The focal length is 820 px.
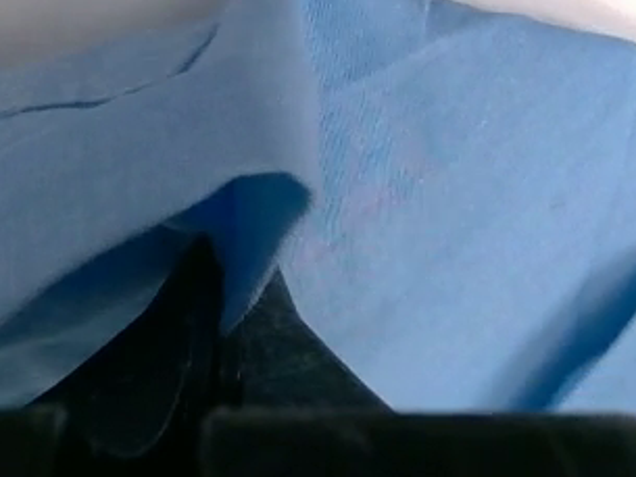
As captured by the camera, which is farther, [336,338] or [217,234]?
[336,338]

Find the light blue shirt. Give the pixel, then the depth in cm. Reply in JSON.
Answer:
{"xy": [468, 184], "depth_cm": 17.2}

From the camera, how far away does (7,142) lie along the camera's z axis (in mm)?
137

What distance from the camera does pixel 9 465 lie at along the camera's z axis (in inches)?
1.31

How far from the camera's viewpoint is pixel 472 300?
180 millimetres

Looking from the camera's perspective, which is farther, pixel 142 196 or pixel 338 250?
pixel 338 250

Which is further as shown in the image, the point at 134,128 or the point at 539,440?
the point at 134,128

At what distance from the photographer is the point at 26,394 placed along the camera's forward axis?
144mm

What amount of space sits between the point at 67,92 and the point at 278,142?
3.8cm

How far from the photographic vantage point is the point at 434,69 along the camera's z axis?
164mm

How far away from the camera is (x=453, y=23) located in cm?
16.4

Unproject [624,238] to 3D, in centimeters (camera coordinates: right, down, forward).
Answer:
(7.1, 0.0, 19.4)

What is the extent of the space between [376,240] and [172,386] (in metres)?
0.088

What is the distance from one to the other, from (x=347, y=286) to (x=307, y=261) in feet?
0.036

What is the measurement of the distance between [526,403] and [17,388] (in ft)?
0.371

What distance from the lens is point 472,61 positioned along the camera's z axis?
0.548 ft

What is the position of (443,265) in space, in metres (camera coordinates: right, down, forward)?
(0.026, 0.005, 0.175)

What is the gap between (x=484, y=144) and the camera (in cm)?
17.2
